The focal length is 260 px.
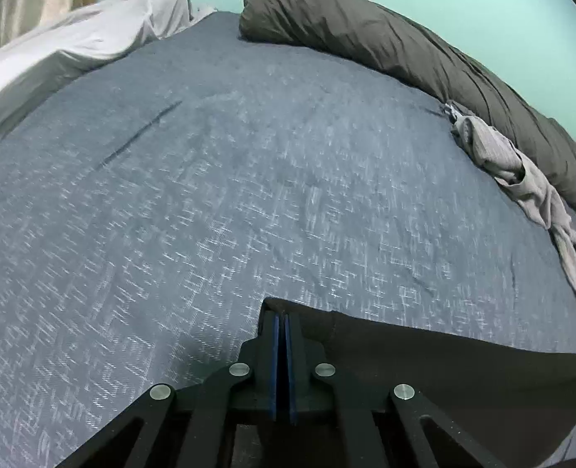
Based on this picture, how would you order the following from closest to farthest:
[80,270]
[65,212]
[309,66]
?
[80,270], [65,212], [309,66]

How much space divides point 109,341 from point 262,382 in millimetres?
134

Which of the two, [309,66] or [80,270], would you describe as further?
[309,66]

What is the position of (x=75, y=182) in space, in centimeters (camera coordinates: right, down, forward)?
(-22.7, -6.0, 20.2)

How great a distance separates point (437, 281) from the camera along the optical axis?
0.23m

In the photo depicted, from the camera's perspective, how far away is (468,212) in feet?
1.00

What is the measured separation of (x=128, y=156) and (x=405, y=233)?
0.31 meters

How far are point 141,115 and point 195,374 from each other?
33.3cm

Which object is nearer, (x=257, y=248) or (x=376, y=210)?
(x=257, y=248)

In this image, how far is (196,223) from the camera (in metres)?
0.21

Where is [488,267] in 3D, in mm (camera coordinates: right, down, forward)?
(261, 38, 255)

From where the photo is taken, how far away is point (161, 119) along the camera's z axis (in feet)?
0.95

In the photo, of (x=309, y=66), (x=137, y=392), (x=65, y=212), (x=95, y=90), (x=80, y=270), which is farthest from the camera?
(x=309, y=66)

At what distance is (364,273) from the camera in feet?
0.70

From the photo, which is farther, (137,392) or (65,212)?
(65,212)

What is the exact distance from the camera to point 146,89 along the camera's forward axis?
1.111 feet

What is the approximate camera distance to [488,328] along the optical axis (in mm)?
204

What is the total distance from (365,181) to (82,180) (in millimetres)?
320

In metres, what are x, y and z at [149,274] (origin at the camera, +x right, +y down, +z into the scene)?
(-0.103, 0.029, 0.170)

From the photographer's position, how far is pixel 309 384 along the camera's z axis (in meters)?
0.07

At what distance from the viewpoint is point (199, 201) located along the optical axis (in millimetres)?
220

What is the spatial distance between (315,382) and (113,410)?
144 mm

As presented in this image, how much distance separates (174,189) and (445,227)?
30.6cm
